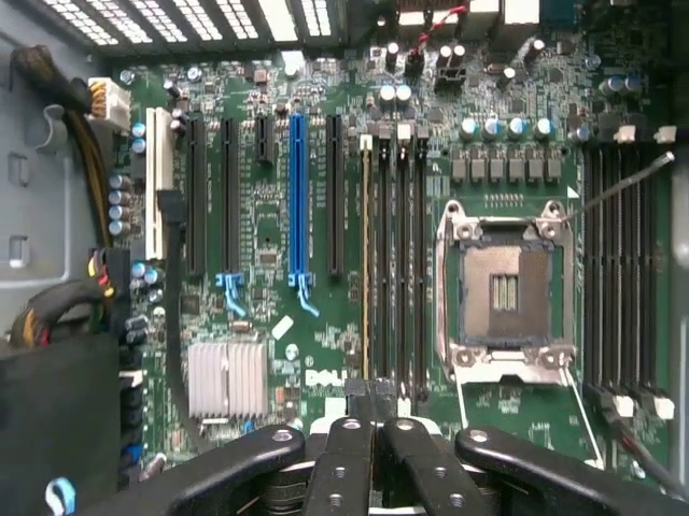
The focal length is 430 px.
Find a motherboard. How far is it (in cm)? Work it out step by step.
Location: (385, 194)
Edges: (131, 249), (668, 243)
Size in the image = sqrt((668 - 131)**2 + (249 - 243)**2) = 537 px
Physical size ~ 31.1 cm
Depth = focal length * physical size / size in the image = 430 * 31.1 / 537 = 24.9 cm
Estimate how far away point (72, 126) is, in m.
0.23
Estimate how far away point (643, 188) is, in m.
0.23
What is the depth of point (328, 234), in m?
0.24
